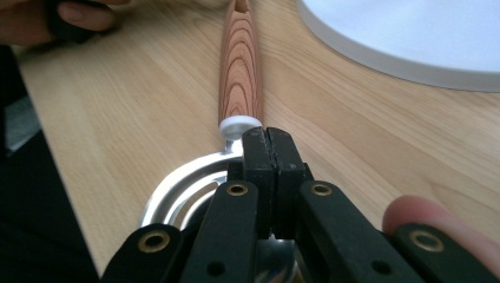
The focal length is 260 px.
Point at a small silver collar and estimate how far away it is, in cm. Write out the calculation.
Position in the image: (238, 125)
Endpoints: (221, 134), (253, 118)
Span in pixels = √((253 − 221)² + (134 − 118)²) = 36 px
Physical span ≈ 1.5 cm
Depth = focal length × physical span ÷ span in pixels = 260 × 1.5 ÷ 36 = 10.8 cm
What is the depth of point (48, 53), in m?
0.203
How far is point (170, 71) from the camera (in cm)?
16.9
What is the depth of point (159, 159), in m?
0.133
